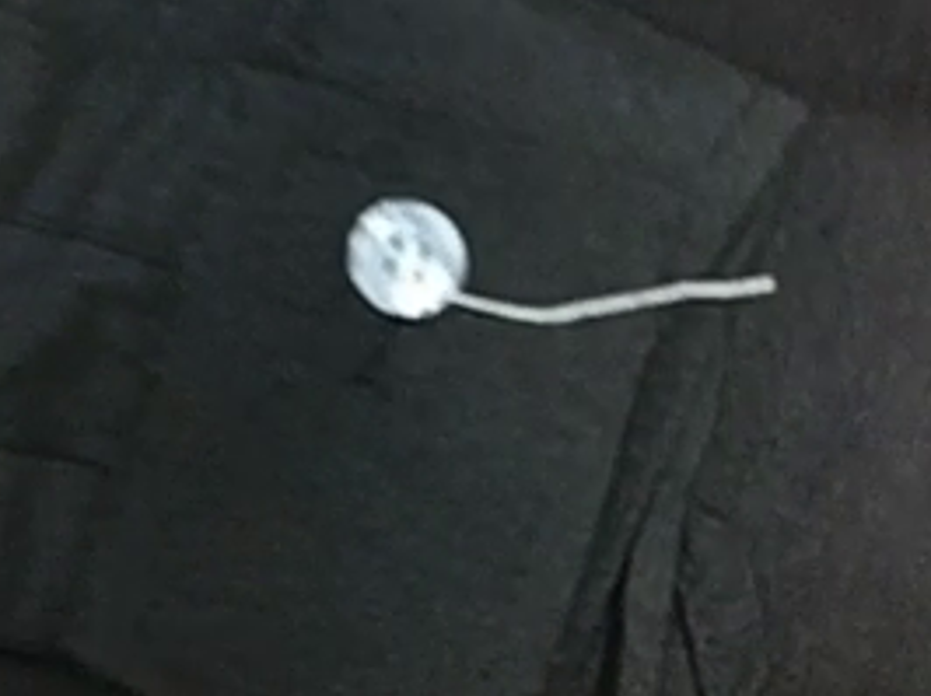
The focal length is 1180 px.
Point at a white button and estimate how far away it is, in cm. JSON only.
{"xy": [407, 250], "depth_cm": 12.2}
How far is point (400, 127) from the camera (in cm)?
12.5
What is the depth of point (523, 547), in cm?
11.6
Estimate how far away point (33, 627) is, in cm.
11.7
